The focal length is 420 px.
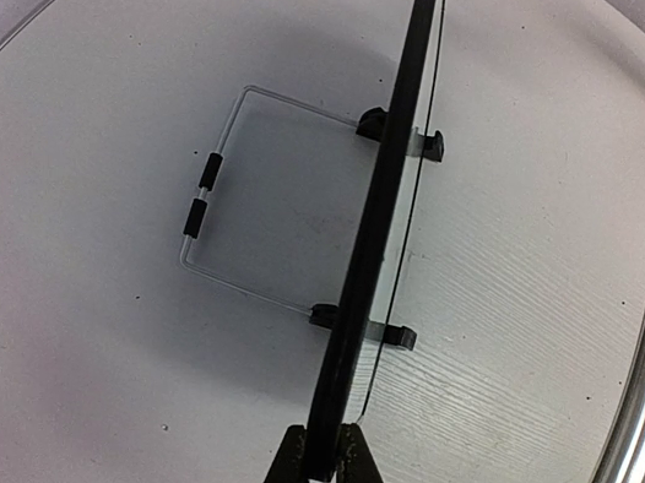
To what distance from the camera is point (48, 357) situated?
252mm

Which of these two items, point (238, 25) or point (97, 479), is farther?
point (238, 25)

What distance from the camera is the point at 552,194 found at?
348mm

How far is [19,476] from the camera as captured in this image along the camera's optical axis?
0.221 m

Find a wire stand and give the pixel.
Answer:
(221, 202)

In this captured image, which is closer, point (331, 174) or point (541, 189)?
point (331, 174)

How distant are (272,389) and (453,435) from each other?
0.136 m

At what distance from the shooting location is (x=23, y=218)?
27.8 centimetres

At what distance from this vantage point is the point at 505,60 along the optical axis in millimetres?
391

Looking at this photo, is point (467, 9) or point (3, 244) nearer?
point (3, 244)

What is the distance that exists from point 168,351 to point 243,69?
242mm

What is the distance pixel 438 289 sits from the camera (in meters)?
0.306

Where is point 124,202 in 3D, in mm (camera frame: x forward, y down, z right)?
(294, -29, -151)

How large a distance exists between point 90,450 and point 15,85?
0.335 metres

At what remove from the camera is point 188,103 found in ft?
1.068

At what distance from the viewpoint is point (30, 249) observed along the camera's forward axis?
0.272 meters

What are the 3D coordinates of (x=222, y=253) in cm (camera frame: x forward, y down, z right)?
(29.3, 0.9, -7.1)

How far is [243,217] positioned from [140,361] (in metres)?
0.128
